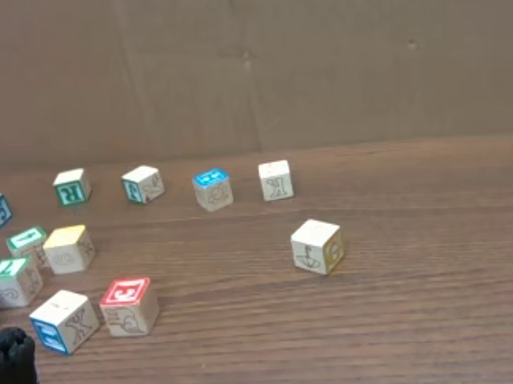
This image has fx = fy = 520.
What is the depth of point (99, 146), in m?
0.692
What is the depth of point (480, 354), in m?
0.313
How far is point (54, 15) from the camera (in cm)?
61.4
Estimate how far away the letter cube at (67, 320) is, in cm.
35.2
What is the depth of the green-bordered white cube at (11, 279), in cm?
42.6
